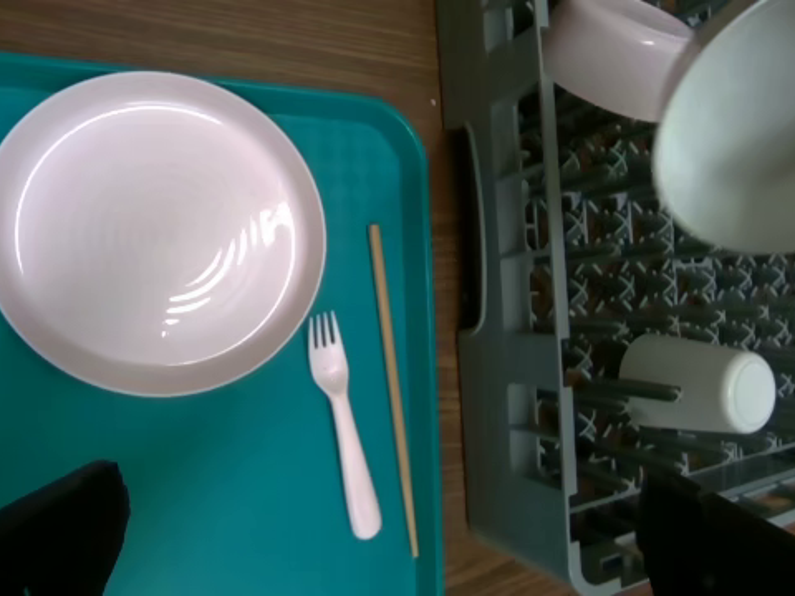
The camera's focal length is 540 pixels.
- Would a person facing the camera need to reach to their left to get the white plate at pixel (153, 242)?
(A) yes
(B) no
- B
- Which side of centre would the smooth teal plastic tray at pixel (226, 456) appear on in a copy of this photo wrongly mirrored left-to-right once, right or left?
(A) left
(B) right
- B
